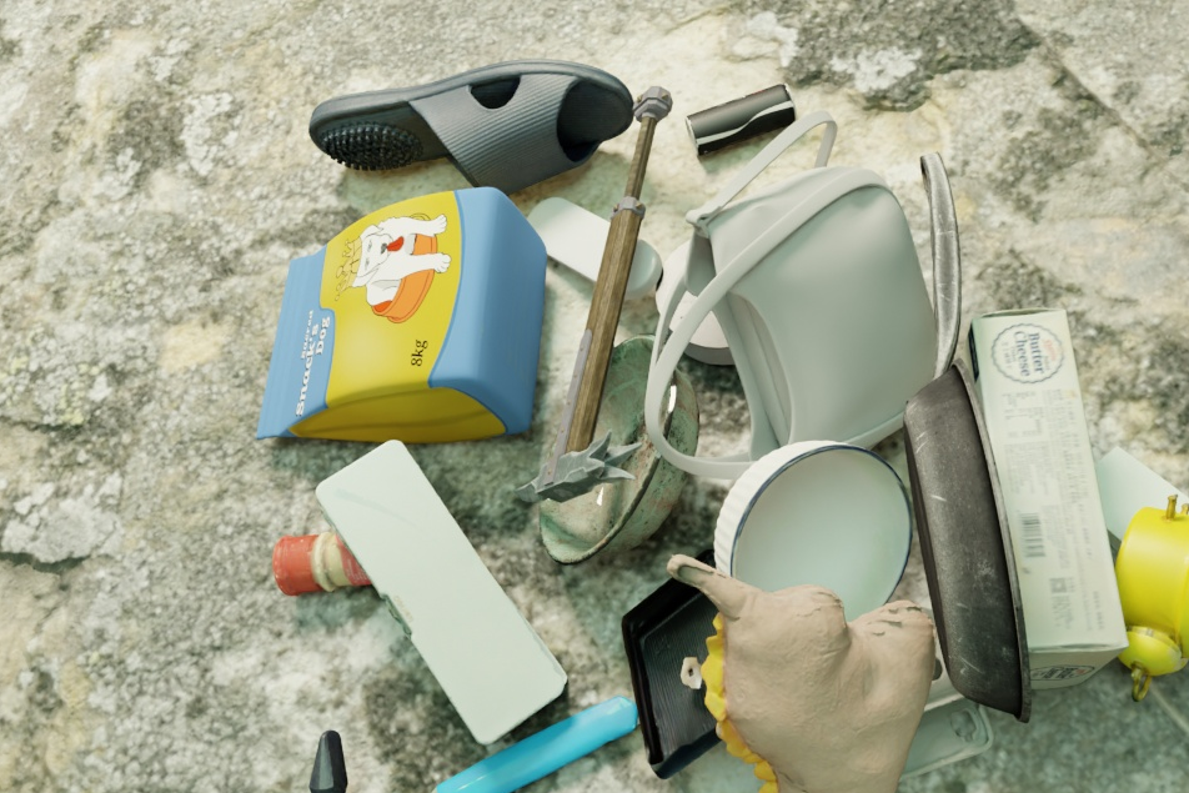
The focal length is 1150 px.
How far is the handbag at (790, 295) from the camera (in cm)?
69.5
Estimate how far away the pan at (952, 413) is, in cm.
63.5
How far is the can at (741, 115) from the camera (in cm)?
87.3
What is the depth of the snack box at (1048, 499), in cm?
68.7
